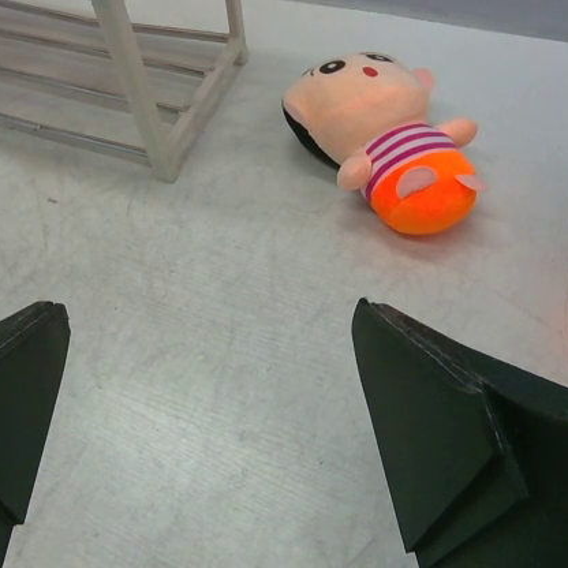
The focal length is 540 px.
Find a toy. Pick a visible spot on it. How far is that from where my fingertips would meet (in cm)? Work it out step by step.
Where the fingertips would meet: pixel (199, 306), depth ~ 14.9 cm
Toy: pixel (357, 109), depth ~ 41.1 cm
Forward = object depth - fingertip depth = 41.1 - 14.9 = 26.2 cm
Right of the fingertips ~ 11.5 cm
Down from the fingertips ~ -11.7 cm
Straight-line distance = sqrt(forward**2 + right**2 + down**2) = sqrt(26.2**2 + 11.5**2 + (-11.7)**2) = 30.9 cm
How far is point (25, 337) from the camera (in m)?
0.120
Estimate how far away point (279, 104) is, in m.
0.540
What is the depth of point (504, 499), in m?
0.072
